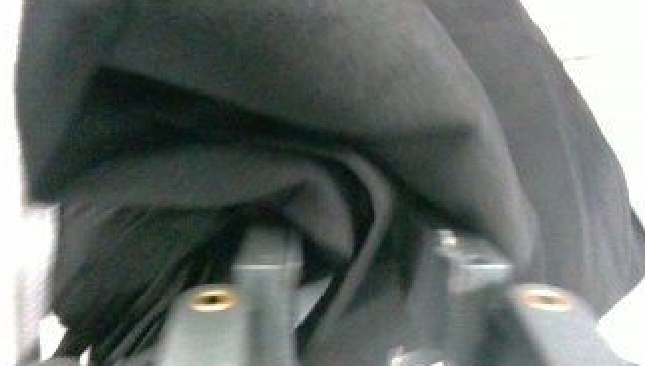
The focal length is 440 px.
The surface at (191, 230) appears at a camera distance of 3.5 in.
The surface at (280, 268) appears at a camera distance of 3.1 in.
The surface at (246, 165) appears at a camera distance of 3.3 in.
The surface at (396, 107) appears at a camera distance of 3.2 in.
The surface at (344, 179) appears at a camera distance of 3.5 in.
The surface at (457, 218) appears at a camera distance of 3.5 in.
